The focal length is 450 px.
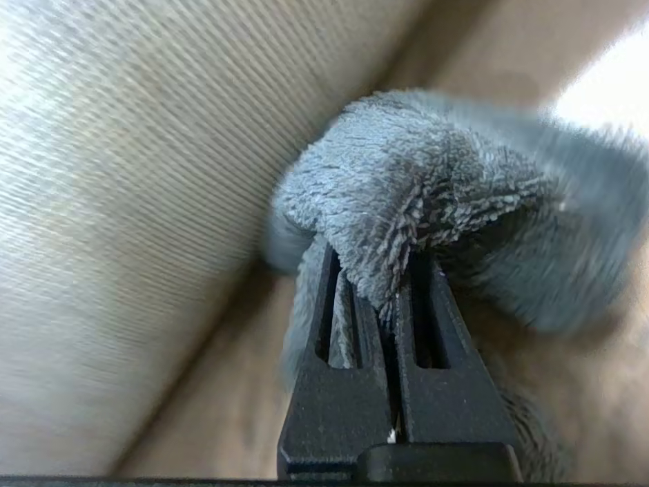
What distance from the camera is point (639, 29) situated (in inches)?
6.20

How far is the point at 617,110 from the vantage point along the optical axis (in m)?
0.163

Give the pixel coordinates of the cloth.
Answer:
[449, 196]

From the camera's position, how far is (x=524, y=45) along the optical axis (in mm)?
181

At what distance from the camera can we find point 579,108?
0.554 feet

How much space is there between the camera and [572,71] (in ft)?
0.560
